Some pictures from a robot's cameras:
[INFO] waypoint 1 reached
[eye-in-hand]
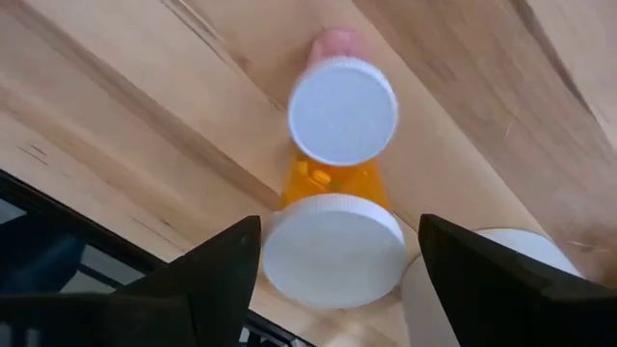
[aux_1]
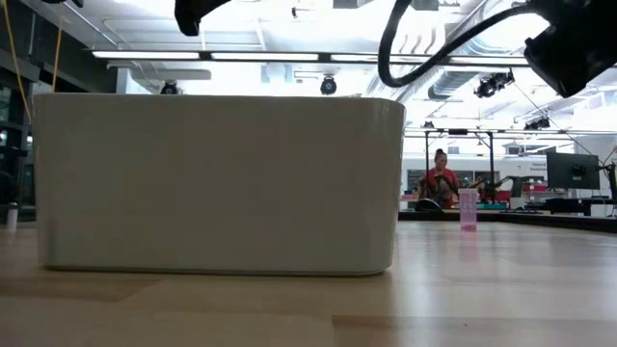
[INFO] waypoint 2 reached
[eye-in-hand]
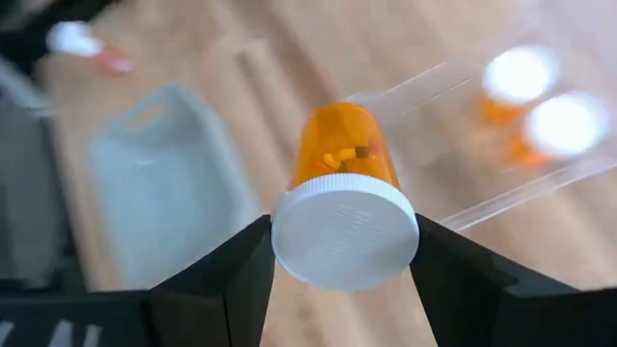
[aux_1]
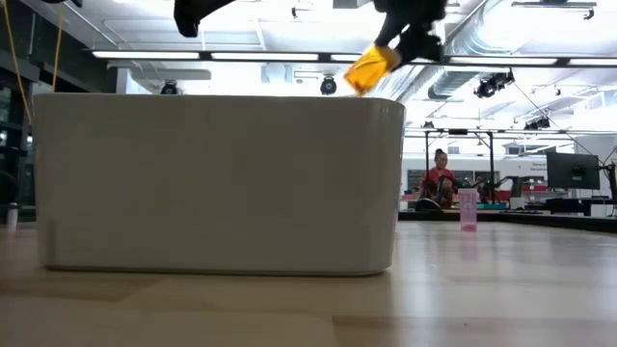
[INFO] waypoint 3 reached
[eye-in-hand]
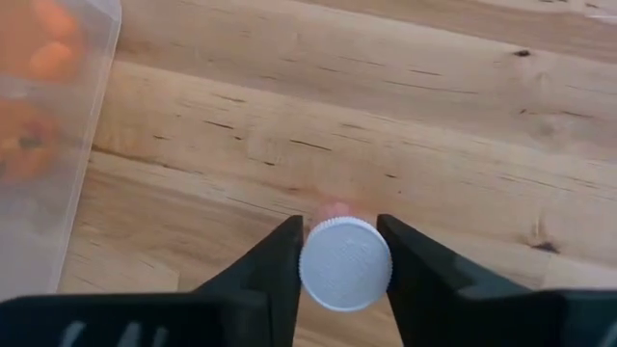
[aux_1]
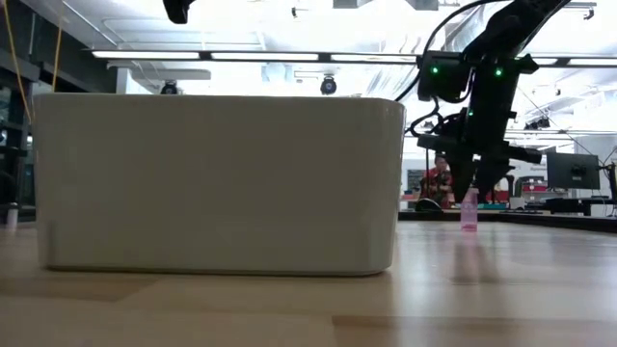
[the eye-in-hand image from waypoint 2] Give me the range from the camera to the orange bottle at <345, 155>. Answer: 10.3cm
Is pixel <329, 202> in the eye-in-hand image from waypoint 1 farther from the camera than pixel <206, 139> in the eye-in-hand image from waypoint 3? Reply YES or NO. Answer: NO
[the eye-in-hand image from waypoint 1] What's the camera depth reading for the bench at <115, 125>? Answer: 14.7cm
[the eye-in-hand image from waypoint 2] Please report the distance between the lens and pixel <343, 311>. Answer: 31.7cm
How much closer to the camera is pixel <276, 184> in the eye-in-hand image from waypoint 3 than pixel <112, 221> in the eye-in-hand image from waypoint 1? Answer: 3.1cm
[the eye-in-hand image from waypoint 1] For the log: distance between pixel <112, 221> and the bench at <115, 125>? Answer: 6.7cm
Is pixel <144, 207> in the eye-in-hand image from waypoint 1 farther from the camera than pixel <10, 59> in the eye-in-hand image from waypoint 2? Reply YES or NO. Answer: NO
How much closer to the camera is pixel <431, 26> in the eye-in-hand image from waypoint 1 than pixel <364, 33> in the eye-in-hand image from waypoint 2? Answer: 24.6cm
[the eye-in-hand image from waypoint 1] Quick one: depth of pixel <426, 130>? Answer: 14.0cm
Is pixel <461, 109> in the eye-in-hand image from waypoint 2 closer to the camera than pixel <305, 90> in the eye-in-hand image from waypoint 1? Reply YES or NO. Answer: NO
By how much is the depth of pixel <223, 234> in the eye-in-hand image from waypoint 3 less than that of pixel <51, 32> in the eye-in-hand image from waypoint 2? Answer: 35.4cm
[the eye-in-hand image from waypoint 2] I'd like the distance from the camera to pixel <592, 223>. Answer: 27.0cm
